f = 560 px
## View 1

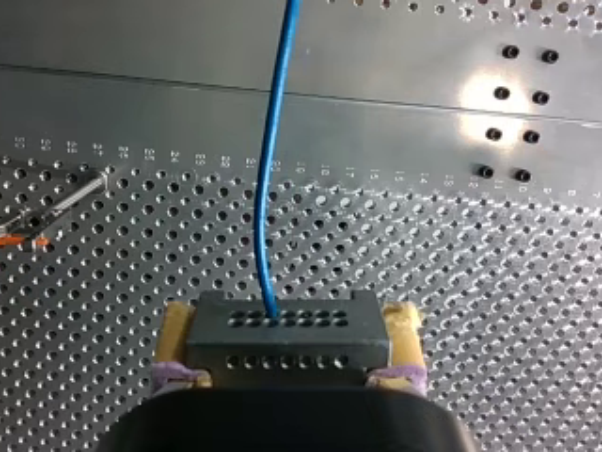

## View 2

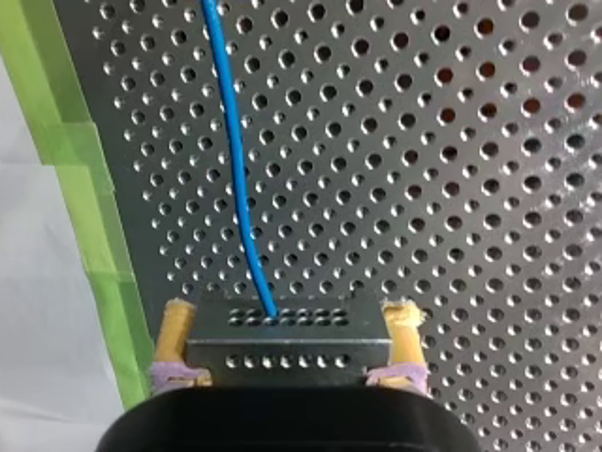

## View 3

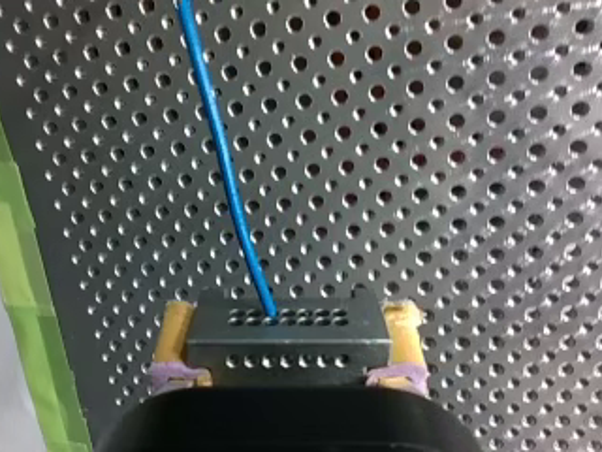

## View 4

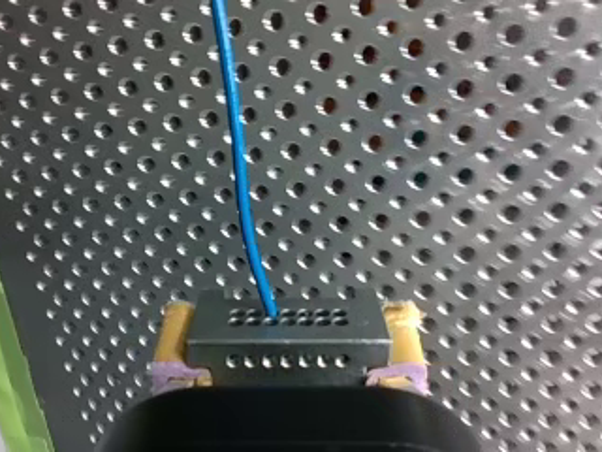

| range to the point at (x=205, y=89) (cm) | 27.7 |
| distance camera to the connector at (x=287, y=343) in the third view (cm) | 11.1 |
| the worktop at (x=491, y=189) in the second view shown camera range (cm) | 31.3 |
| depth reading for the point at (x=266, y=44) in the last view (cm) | 26.4 |
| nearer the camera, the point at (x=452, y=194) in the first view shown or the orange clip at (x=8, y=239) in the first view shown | orange clip at (x=8, y=239) in the first view shown |
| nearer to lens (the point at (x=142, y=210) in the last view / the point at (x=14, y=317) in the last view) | point at (x=142, y=210) in the last view |
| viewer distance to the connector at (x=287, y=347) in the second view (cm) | 11.1 |
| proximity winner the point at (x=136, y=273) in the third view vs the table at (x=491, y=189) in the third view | table at (x=491, y=189) in the third view |
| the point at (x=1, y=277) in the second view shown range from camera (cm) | 44.6 |
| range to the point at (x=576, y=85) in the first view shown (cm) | 44.3 |
